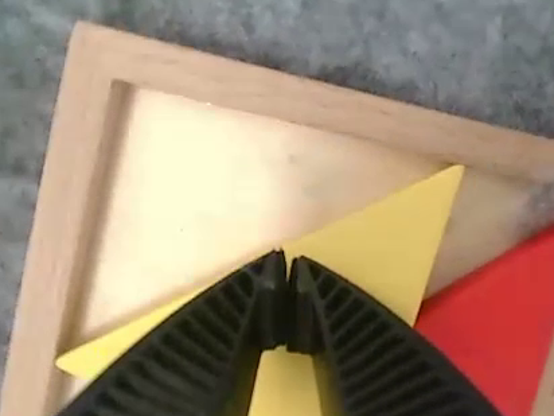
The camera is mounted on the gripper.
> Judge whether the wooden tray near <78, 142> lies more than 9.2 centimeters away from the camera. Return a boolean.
True
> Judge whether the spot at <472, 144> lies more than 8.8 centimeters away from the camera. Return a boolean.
True
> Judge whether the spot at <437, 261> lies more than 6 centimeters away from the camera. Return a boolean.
True
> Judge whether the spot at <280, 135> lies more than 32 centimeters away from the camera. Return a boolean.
False
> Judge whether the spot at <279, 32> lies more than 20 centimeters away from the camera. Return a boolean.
False
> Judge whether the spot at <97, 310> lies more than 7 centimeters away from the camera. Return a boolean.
True
